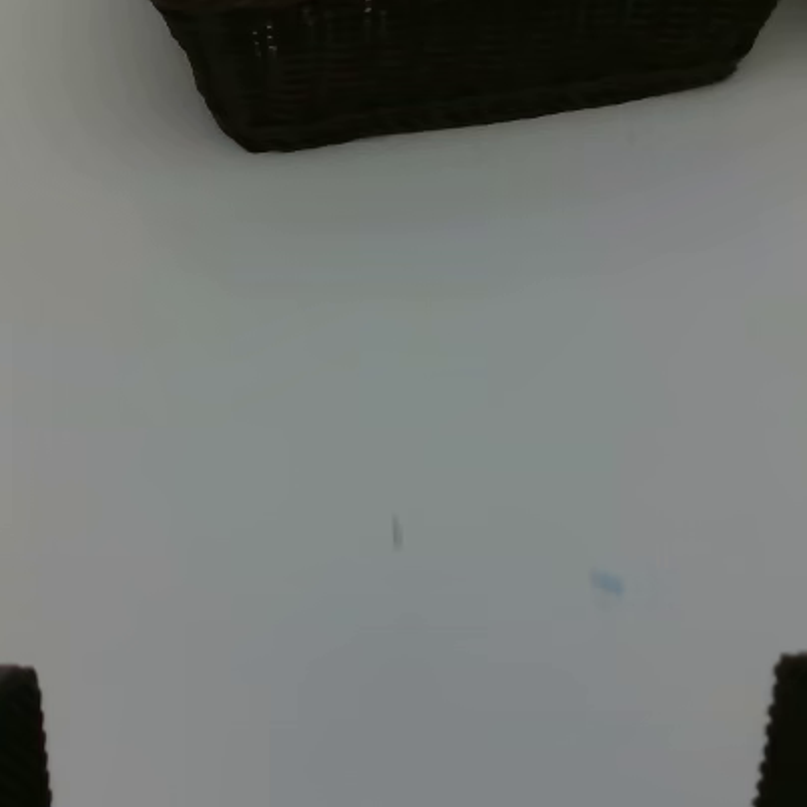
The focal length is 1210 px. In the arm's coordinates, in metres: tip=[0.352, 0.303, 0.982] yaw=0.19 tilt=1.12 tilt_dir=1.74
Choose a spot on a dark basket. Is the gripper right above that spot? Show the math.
Dark basket: pixel (480, 45)
Where the gripper would land: below the image
Gap right in the image ≈ 0.054 m
Gap up in the image ≈ 0.397 m
Image right, in the arm's axes = (cos(yaw), sin(yaw)) = (cos(0.19), sin(0.19)) = (0.982, 0.189)
Image up, in the arm's axes = (-sin(yaw), cos(yaw)) = (-0.189, 0.982)
Move = gap right × image right + gap up × image up = 0.054 × (0.982, 0.189) + 0.397 × (-0.189, 0.982) = (-0.022, 0.400) m
Target = tip + move = (0.352, 0.303) + (-0.022, 0.400) = (0.330, 0.703) m
Length of the move = √((-0.022)² + 0.400²) = 0.401 m
Lined up (within 0.02 m)? 0.401 ≥ 0.02, so no
